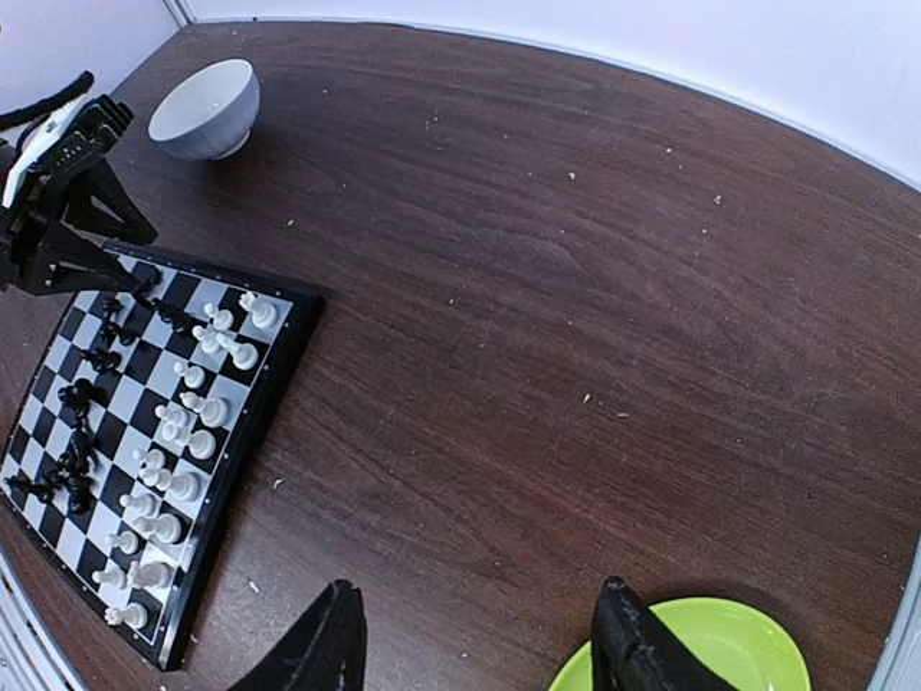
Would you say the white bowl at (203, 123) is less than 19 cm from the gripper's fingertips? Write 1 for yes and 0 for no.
0
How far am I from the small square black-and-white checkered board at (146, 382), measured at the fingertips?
The Euclidean distance from the gripper fingertips to the small square black-and-white checkered board is 32.6 cm.
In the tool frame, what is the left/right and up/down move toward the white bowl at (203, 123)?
Aligning the claw with the white bowl at (203, 123) in the gripper frame takes 23.5 cm to the left and 12.0 cm up.
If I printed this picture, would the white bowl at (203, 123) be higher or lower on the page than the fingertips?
In the picture, the white bowl at (203, 123) appears higher than the fingertips.
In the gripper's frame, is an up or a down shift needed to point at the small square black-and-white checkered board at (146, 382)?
For pointing at the small square black-and-white checkered board at (146, 382), the required vertical shift in the tool frame is down.
